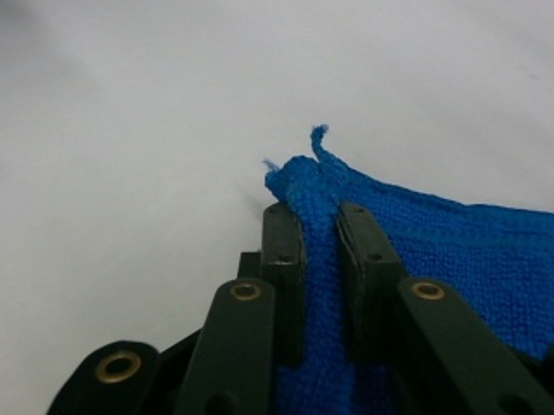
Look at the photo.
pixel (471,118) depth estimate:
15 cm.
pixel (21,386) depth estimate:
11 cm.
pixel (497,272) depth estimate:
10 cm.
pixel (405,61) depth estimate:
16 cm.
